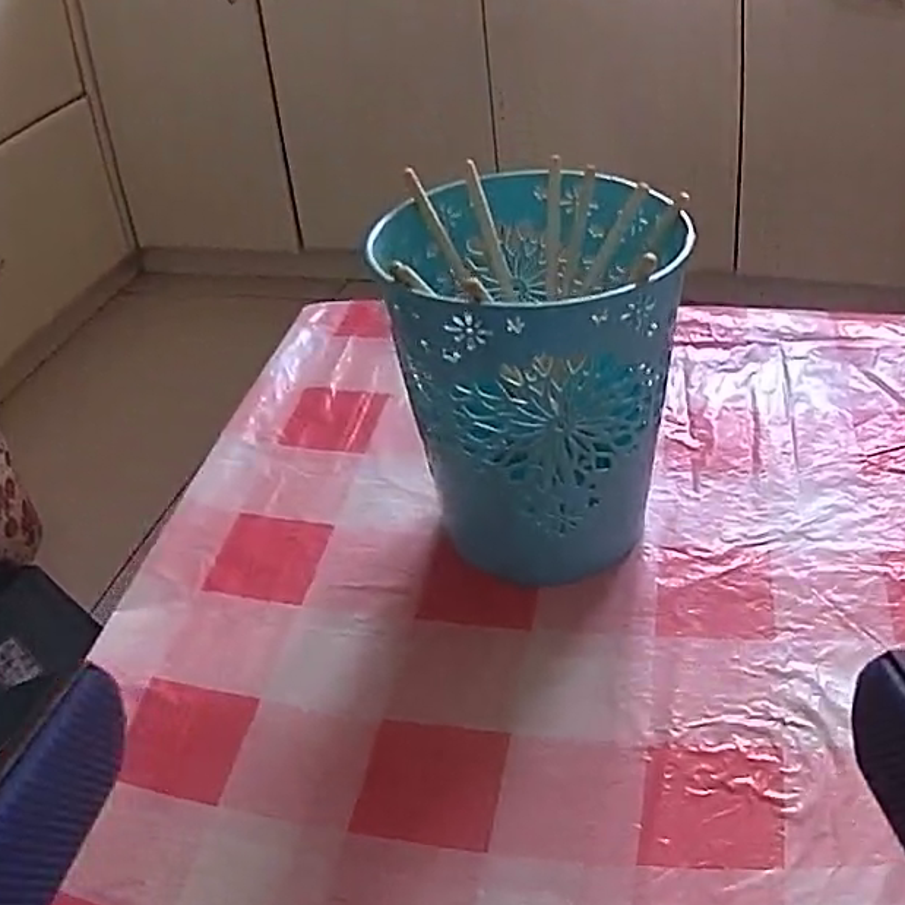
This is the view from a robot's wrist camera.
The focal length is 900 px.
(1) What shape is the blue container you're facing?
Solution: It is round and open-topped, tapering to a narrower base.
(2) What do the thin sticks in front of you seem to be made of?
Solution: Wood or bamboo
(3) Along whichever side is longest, how long is the teal cut-out basket at (540, 370) in inches? Roughly is fine.
Solution: 8 inches
(4) To pick up the teal cut-out basket at (540, 370), how wide is it across in inches? Roughly is fine.
Solution: 5 inches
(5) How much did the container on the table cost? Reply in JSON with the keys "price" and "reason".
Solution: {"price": null, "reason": "The photo doesn't show what the container cost."}
